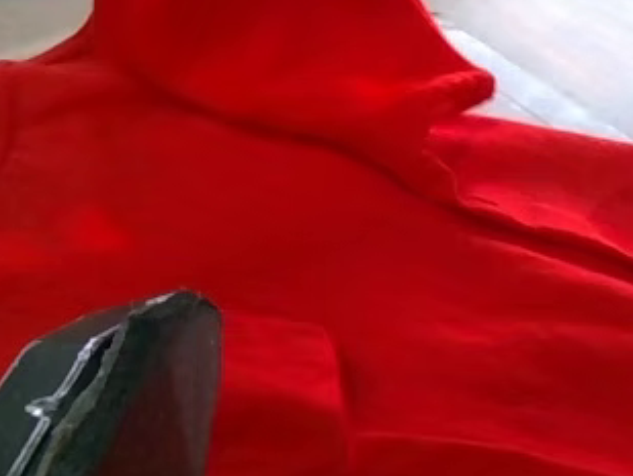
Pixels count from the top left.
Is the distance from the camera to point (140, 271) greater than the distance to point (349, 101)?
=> no
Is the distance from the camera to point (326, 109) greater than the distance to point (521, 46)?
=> no
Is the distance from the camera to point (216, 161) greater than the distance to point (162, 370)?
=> yes
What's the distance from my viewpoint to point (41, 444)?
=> 6.7 cm
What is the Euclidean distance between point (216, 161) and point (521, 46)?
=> 16.0 cm
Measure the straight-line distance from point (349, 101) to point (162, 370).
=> 20.5 cm
